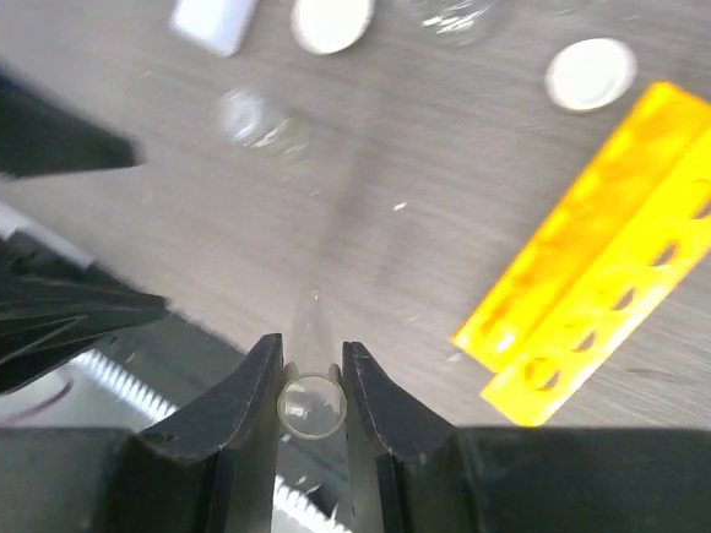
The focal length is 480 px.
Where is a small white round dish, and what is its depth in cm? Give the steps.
Pixel: (595, 70)
Edge pixels: (580, 41), (602, 105)
Size in pixels = √((602 − 580)² + (105 − 41)²) = 68 px
Real size ≈ 4.4 cm
Distance from the camera = focal length × real size / size in pixels = 480 × 4.4 / 68 = 31.1 cm
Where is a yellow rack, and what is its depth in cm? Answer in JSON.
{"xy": [628, 232], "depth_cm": 26.8}
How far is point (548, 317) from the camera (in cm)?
28.8
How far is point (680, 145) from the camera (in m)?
0.32
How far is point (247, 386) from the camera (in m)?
0.10
